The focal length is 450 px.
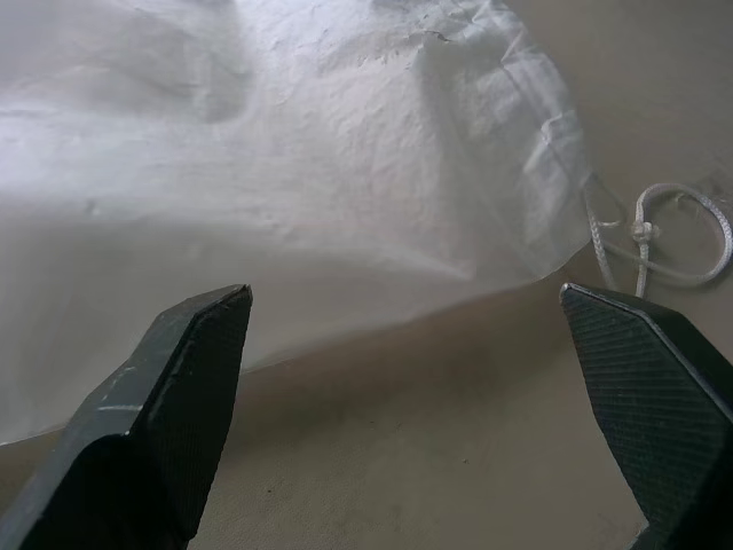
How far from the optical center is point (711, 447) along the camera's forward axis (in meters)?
0.060

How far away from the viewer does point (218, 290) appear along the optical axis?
3.72 inches

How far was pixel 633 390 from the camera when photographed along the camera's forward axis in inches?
2.90

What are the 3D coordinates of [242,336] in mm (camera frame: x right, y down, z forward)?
(-26, 13, 95)

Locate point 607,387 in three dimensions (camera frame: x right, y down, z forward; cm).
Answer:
(4.5, 2.1, 8.4)

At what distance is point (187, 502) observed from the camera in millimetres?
68

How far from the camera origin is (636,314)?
0.078m

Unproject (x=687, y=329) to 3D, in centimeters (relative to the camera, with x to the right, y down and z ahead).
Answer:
(5.2, 0.9, 7.3)

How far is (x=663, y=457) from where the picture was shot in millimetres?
67

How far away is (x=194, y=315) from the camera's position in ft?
0.245

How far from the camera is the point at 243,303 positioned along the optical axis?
0.312 ft

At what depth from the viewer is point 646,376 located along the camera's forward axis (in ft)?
0.233
